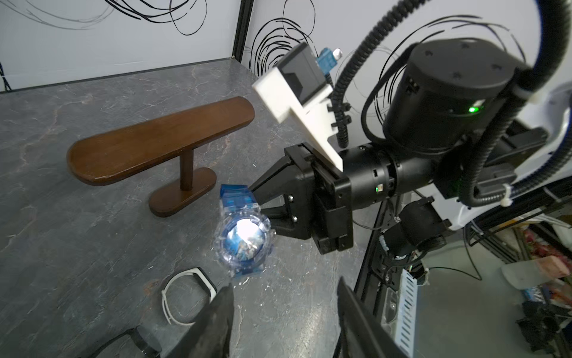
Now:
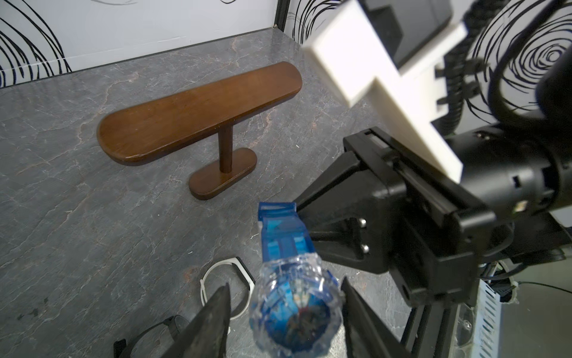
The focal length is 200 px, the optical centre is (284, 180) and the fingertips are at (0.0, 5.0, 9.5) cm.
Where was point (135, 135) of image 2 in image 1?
[104, 159]
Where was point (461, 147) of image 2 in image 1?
[352, 154]
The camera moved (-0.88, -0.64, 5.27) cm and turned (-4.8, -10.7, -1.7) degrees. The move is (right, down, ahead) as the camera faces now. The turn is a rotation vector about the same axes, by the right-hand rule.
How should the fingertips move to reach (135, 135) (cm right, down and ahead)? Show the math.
In image 1: (104, 159)
Lens distortion: small
With the camera's turn undone = (104, 159) rotated by (4.8, 10.7, 1.7) degrees = (162, 142)
Disparity in x = 162 - 135 = 27 px
Pixels from centre = 162 - 284 = -122 px
Depth = (focal length · move right - pixels from centre · move ahead) / disparity = (200 · (-0.88) - (-122) · 5.27) / 27 = (-176 - (-642.94)) / 27 = 466.94 / 27 = 17.3 cm
Right of the camera ≈ -12.9 cm
Down from the camera ≈ -3.6 cm
From the fingertips = (right, down, depth) - fingertips = (-12.9, -3.6, 17.3) - (0.0, 5.0, 9.5) = (-12.9, -8.6, 7.8) cm
Between the fingers? no
